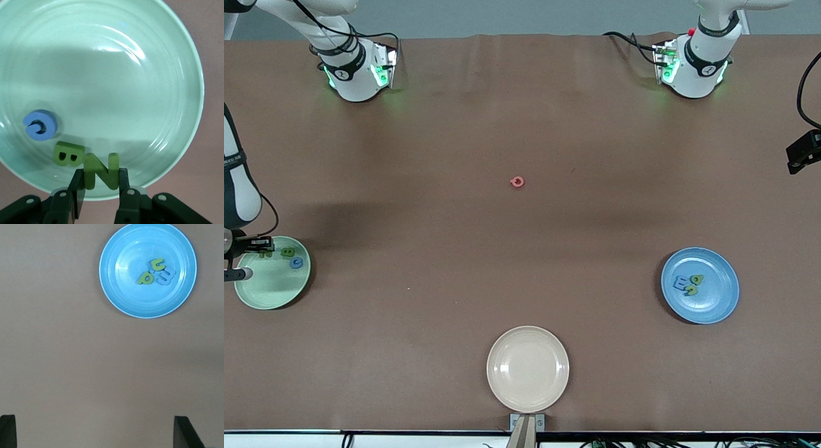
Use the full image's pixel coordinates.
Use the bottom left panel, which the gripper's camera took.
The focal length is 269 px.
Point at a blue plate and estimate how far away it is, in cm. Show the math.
Pixel: (119, 296)
Edge pixels: (99, 269), (196, 269)
Apparent size = 196 - 99 = 97 px
Actual size ≈ 20.0 cm
Distance = focal length · actual size / apparent size = 269 · 20.0 / 97 = 55.5 cm
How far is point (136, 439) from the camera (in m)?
0.647
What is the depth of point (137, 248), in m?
0.561
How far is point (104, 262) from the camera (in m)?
0.560
